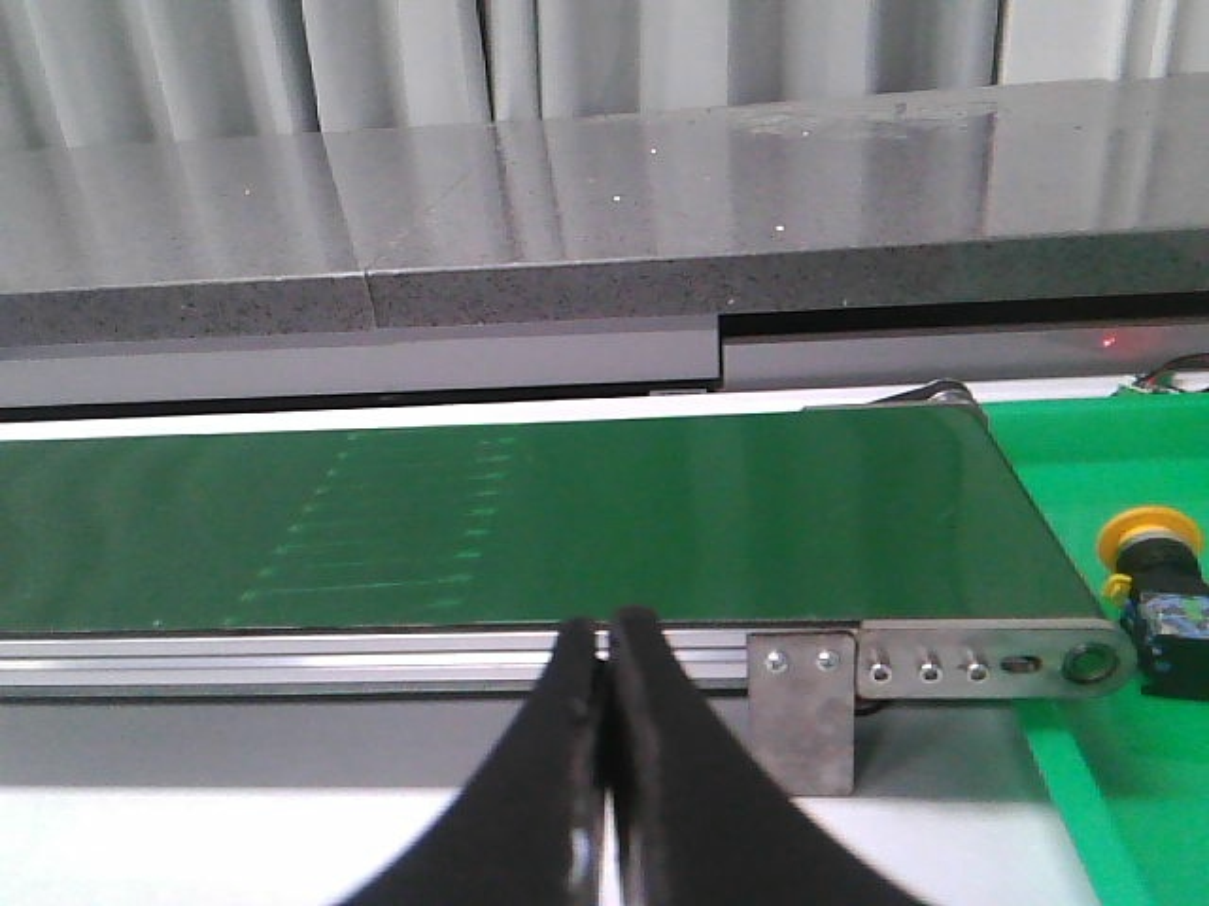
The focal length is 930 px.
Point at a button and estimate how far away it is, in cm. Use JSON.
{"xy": [1153, 569], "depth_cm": 36.5}
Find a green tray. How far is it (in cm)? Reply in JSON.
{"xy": [1134, 774], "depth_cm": 31.4}
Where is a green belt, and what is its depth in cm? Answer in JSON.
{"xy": [569, 512], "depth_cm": 36.5}
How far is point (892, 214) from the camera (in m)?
0.615
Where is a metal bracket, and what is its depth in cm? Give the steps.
Location: (803, 708)
Edge pixels: (750, 713), (854, 713)
Size in pixels = 854 - 750 = 104 px
Physical size ≈ 3.3 cm
Depth = focal length * physical size / size in pixels = 930 * 3.3 / 104 = 29.5 cm
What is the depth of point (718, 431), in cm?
41.3
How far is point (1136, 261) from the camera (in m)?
0.548
